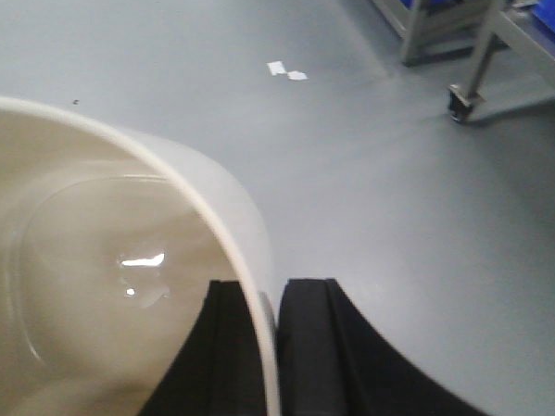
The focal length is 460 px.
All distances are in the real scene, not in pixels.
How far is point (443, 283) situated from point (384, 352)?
1.149 metres

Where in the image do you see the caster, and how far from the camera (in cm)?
[460, 101], 141.9 cm

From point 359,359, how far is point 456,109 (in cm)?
150.9

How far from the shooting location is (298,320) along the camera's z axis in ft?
0.346

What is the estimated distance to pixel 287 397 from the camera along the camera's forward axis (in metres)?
0.089

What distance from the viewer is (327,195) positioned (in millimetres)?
1354

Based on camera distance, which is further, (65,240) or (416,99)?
(416,99)

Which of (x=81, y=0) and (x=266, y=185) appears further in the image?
(x=81, y=0)

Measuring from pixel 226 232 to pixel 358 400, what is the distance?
6.2cm

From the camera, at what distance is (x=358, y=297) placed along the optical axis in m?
1.146

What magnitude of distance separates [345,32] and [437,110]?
53.2 centimetres

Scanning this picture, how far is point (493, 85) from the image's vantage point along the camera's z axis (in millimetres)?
1577

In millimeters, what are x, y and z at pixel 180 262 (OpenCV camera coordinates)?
(-44, 25, 212)

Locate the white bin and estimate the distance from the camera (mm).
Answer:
(96, 286), 203 mm

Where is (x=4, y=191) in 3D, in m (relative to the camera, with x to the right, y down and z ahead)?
(-0.104, -0.006, 0.175)

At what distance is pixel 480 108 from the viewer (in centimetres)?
150.3

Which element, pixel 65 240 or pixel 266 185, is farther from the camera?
pixel 266 185

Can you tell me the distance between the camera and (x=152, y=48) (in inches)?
70.14

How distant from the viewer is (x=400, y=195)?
4.373 feet
